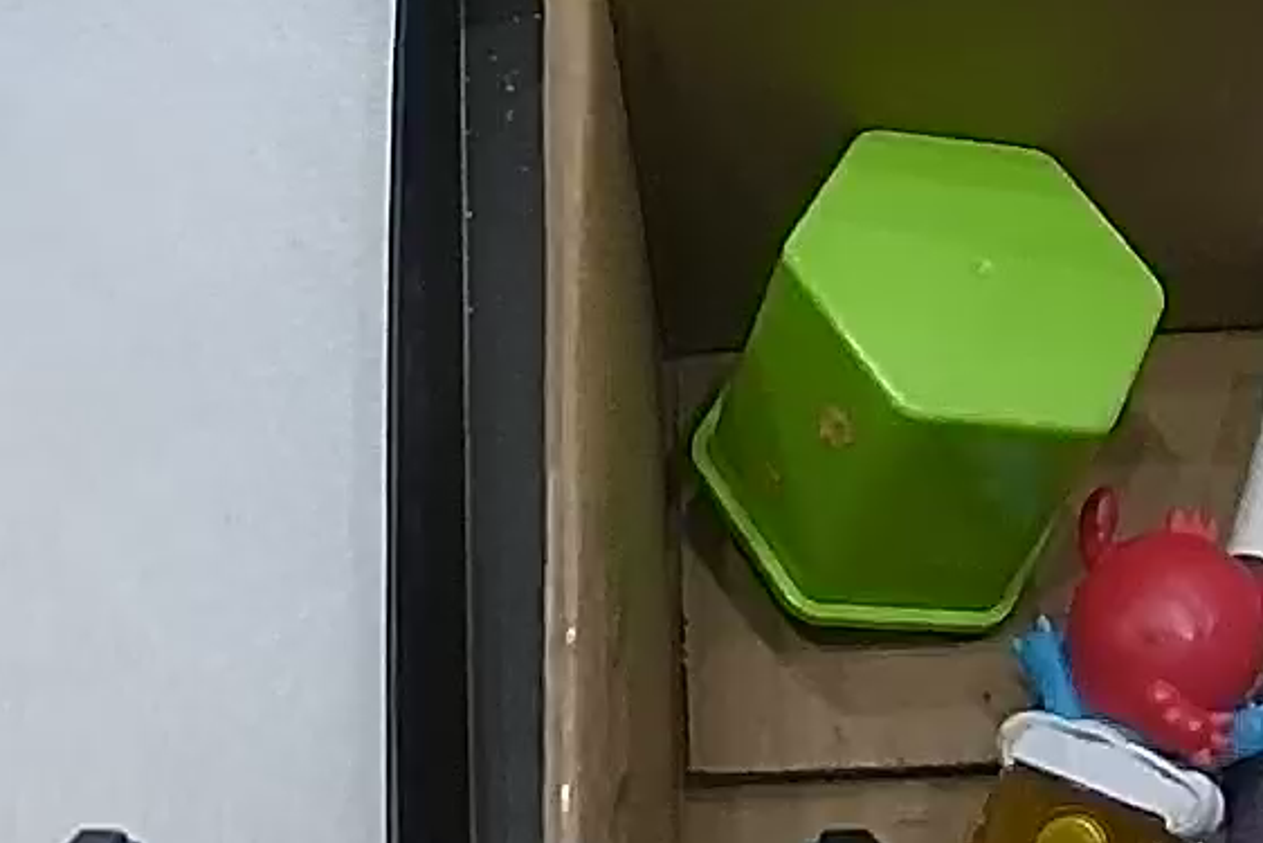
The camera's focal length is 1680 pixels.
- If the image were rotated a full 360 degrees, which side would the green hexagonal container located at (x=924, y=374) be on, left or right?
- Right.
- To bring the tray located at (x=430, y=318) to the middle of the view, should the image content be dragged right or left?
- Right.
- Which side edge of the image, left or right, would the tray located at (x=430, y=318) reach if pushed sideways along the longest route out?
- Right.
